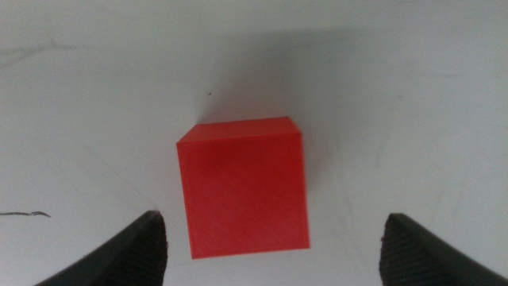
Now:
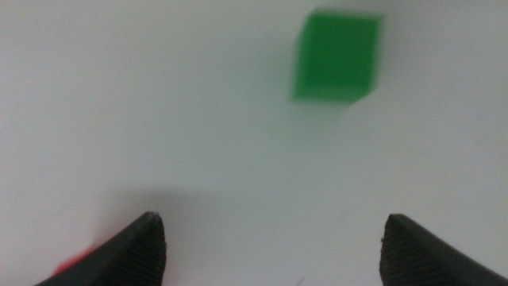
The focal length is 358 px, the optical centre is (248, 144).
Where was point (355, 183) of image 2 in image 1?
out of view
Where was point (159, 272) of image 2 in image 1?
on the gripper
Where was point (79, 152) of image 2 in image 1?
out of view
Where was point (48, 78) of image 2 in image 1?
out of view
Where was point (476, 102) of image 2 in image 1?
out of view
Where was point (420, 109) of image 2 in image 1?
out of view
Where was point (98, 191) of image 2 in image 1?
out of view
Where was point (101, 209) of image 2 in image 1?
out of view
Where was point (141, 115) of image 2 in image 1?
out of view
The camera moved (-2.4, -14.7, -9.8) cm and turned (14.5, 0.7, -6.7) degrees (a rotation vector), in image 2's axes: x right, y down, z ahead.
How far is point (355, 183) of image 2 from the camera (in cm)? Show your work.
Match in image 1: out of view, so can't triangulate
Depth by eye ≈ 29.2 cm
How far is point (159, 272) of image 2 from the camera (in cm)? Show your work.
Match in image 1: it moves with the camera, so can't triangulate
Depth by eye ≈ 11.4 cm
